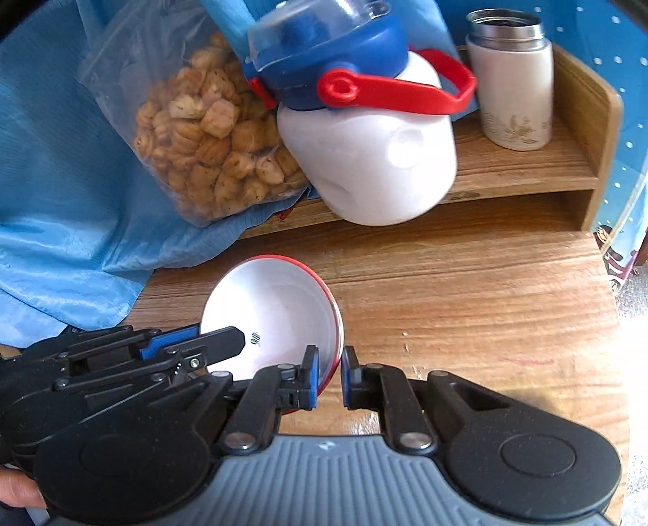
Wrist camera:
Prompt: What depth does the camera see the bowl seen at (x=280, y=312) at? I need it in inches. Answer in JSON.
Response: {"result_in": 6.7}

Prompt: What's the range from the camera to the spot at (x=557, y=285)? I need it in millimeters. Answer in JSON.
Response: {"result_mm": 195}

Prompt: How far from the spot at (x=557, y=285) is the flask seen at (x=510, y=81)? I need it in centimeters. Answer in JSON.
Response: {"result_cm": 16.4}

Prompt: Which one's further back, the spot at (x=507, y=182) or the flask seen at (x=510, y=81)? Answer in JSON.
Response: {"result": "spot at (x=507, y=182)"}

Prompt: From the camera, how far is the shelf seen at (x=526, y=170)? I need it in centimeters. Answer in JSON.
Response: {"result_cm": 18.2}

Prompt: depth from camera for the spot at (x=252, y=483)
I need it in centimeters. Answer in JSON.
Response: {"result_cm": 4.1}

